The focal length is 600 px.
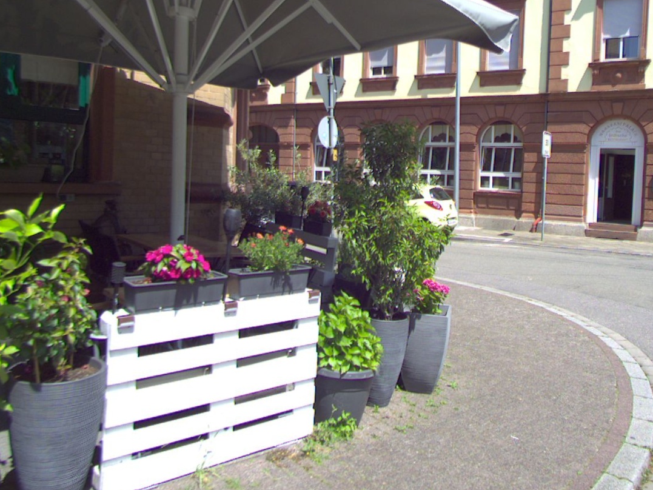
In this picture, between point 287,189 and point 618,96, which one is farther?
point 618,96

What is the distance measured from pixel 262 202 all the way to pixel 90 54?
7.42 feet

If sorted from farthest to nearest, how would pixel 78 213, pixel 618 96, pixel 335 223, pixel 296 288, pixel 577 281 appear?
pixel 618 96 > pixel 577 281 > pixel 296 288 > pixel 78 213 > pixel 335 223

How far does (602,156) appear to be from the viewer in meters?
19.0

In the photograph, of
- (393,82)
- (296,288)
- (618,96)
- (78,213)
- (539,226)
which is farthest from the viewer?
(393,82)

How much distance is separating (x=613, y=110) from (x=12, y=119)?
16114mm

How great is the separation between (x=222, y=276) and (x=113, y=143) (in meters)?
1.71

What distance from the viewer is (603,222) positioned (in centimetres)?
1755

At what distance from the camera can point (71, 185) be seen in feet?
19.2

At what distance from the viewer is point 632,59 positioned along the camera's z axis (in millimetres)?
16963

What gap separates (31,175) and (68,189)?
33cm

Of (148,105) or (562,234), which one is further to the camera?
(562,234)

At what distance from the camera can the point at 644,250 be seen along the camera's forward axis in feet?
49.0

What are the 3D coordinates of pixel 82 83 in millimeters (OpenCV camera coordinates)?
(-2431, -1549, 6038)

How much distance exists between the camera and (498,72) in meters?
19.0

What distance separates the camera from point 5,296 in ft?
17.4

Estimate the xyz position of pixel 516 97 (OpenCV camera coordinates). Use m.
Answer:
(6.09, -4.51, 18.66)

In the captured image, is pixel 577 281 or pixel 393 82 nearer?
pixel 577 281

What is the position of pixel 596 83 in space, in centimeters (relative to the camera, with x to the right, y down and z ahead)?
(799, -459, 1714)

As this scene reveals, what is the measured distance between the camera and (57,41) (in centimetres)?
558

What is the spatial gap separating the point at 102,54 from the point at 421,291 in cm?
495

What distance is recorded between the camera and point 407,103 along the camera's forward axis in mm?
20971

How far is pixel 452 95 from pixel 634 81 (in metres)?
5.60
